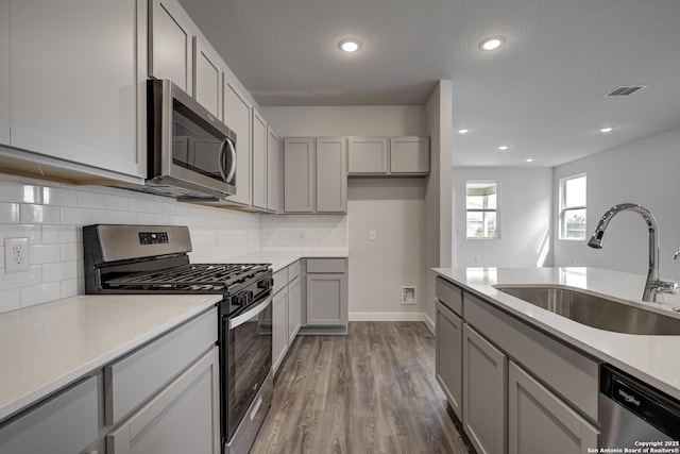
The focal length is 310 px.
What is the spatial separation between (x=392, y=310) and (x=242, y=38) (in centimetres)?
324

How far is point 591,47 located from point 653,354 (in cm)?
294

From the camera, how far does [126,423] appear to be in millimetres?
766

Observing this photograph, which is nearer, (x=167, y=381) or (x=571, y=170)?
(x=167, y=381)

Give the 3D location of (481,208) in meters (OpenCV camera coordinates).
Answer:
(3.48, -0.44, 7.69)

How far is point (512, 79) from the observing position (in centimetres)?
315

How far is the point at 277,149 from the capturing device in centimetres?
360

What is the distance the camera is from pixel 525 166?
7465mm

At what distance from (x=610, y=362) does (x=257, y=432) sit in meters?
1.71

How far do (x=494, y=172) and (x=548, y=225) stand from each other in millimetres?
1817

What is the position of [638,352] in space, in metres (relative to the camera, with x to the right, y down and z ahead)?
(0.65, 0.27, 0.69)

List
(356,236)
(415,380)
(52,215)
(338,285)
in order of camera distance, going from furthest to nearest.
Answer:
(356,236) > (338,285) > (415,380) > (52,215)

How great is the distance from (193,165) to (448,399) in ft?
6.35

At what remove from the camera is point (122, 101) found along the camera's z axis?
45.5 inches

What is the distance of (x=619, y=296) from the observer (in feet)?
4.15

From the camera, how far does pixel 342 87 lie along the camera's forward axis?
3.38m

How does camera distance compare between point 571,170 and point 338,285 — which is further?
point 571,170

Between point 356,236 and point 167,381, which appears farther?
point 356,236

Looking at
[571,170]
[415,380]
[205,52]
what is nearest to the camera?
[205,52]

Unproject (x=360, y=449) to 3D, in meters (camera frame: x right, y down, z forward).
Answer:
(0.11, 1.18, 1.66)

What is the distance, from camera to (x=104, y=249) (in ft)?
4.48

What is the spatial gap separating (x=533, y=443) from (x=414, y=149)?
3035 millimetres

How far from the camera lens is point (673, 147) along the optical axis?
4746mm
